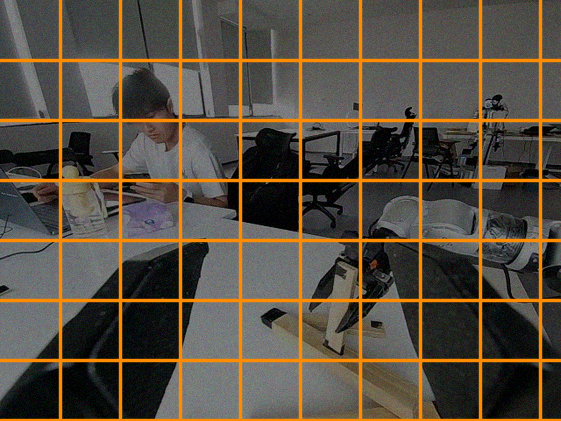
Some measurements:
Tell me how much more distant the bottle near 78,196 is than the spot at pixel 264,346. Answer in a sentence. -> Behind the spot at pixel 264,346, at a greater camera distance, sits the bottle near 78,196, by 273 mm.
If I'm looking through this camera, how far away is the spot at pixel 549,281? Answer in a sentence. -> The photo places the spot at pixel 549,281 at a depth of 315 mm.
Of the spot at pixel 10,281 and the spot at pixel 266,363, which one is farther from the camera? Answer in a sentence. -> Of the two, the spot at pixel 266,363 and the spot at pixel 10,281, the farther is the spot at pixel 10,281.
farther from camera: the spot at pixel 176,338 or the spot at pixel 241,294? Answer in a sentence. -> Between the spot at pixel 176,338 and the spot at pixel 241,294, the one lying at greater depth is the spot at pixel 241,294.
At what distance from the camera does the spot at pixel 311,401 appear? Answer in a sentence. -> The distance from the camera to the spot at pixel 311,401 is 314 mm.
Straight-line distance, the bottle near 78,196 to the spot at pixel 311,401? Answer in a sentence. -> As the crow flies, the bottle near 78,196 to the spot at pixel 311,401 is 709 mm.
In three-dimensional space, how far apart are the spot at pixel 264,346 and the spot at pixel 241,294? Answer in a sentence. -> The estimated distance from the spot at pixel 241,294 to the spot at pixel 264,346 is 129 mm.
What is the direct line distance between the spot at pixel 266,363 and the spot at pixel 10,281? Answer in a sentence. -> A straight line from the spot at pixel 266,363 to the spot at pixel 10,281 would be 563 mm long.
